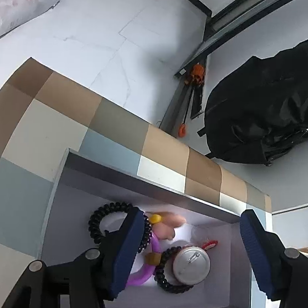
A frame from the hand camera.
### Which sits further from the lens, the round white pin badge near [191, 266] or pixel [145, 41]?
pixel [145, 41]

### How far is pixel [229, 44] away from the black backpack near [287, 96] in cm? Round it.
~88 centimeters

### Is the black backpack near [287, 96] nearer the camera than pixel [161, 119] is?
yes

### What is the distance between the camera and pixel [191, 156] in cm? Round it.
~26 centimeters

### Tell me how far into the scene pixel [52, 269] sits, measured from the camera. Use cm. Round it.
~7 centimeters

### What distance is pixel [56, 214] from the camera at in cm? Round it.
~14 centimeters

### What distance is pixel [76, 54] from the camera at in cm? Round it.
~72 centimeters

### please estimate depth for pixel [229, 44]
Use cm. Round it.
~102 centimeters

